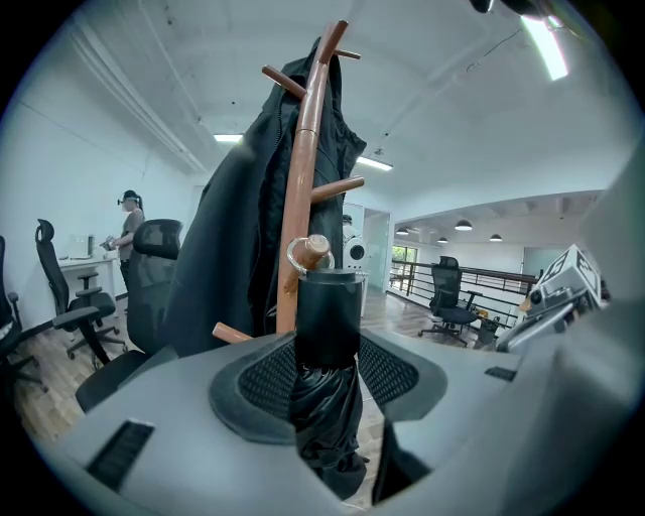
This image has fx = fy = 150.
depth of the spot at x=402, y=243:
182.1 inches
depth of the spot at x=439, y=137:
84.5 inches
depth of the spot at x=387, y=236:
167.0 inches
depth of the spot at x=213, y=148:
101.7 inches
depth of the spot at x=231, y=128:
86.1 inches
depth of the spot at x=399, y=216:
158.5 inches
